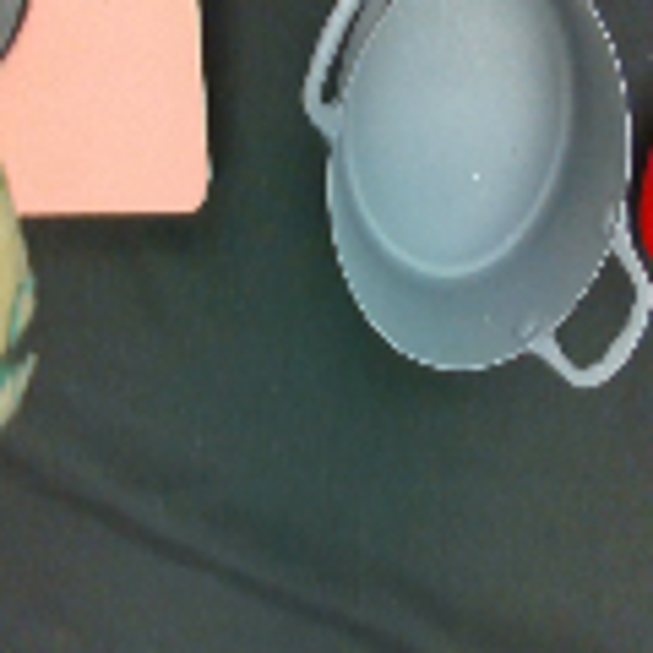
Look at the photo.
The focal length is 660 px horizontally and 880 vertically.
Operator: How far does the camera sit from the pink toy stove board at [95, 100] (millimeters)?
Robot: Looks like 323 mm.
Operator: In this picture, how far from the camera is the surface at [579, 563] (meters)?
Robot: Approximately 0.387 m.
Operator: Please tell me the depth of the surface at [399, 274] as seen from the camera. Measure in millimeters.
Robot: It's about 337 mm away.
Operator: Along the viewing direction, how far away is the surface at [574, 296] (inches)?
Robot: Its depth is about 11.8 in.
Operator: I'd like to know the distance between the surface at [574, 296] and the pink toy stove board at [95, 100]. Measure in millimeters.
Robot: Best guess: 235 mm.
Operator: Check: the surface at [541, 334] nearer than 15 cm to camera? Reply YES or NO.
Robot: NO
